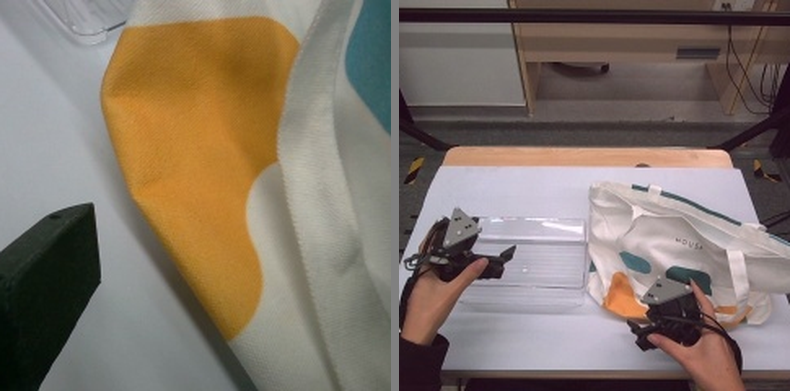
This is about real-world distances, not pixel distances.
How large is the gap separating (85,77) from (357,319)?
0.145 m

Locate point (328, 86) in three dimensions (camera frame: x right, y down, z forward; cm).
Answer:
(4.4, -3.6, 11.4)

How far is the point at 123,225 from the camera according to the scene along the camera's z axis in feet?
0.442

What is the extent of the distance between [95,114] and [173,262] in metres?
0.071

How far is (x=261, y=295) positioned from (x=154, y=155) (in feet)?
0.201

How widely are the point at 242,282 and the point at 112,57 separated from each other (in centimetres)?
8.9

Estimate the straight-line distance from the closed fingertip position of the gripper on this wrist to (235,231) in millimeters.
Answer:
15

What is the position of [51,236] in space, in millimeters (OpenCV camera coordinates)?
(-29, 8, 74)

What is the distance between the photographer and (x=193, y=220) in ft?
0.407

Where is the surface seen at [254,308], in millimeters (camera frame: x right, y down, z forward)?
(20, 37, 115)

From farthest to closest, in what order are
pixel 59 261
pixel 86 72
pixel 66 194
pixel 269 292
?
pixel 86 72 → pixel 66 194 → pixel 269 292 → pixel 59 261

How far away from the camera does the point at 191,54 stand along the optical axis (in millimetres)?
127

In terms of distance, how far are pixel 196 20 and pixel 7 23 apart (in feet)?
0.322

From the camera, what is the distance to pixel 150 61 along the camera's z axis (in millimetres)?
125

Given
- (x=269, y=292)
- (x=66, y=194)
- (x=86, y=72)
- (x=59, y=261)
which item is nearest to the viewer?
(x=59, y=261)

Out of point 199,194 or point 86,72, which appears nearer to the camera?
point 199,194

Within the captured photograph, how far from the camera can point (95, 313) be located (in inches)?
4.77

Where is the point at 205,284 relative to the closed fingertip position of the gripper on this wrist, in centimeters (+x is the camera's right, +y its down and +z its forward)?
(-1.3, 2.3, 0.5)

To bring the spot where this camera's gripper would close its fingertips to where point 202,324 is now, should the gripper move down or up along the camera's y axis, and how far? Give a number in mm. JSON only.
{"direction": "down", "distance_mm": 38}

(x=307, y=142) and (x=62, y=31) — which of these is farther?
(x=62, y=31)

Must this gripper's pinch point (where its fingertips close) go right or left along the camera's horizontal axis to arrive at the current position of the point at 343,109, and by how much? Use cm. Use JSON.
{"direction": "right", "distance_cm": 4.0}

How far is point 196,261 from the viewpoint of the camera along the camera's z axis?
119mm

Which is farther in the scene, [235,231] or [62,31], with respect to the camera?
[62,31]

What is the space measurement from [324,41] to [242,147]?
0.154ft

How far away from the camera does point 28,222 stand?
13.2 cm

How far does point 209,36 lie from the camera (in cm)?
12.5

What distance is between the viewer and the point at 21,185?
0.138m
